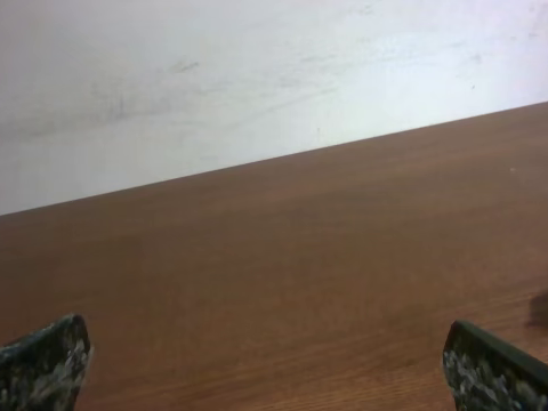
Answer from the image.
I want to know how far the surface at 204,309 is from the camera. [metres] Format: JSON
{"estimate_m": 0.347}
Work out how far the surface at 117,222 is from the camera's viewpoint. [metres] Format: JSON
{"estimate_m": 0.526}
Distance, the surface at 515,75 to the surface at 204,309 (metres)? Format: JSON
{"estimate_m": 0.617}
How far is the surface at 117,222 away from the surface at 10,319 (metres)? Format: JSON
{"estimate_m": 0.180}
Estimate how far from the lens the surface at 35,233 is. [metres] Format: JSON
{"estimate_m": 0.543}
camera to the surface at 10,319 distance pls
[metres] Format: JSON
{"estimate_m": 0.383}
